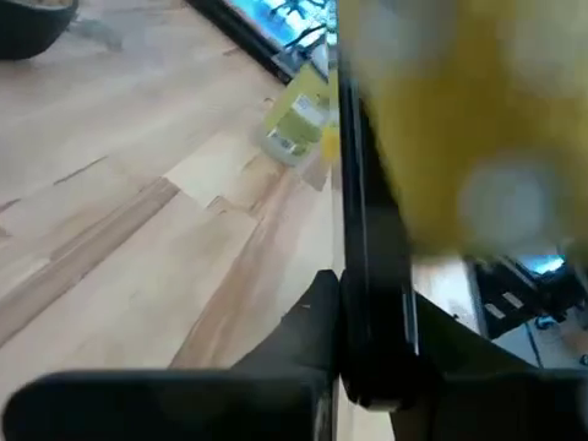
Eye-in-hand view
The 3D distance between the black smartphone seen at (371, 245) and the spot at (320, 331) comes to 1.8 cm.
The black smartphone seen at (371, 245) lies at roughly 7.3 cm from the camera.
In this image, the depth of the spot at (270, 360) is roughly 6.1 cm.
The distance between the camera and the spot at (320, 331) comes out to 7.0 cm.
Measured from the camera, the spot at (256, 385) is 3.5 cm away.
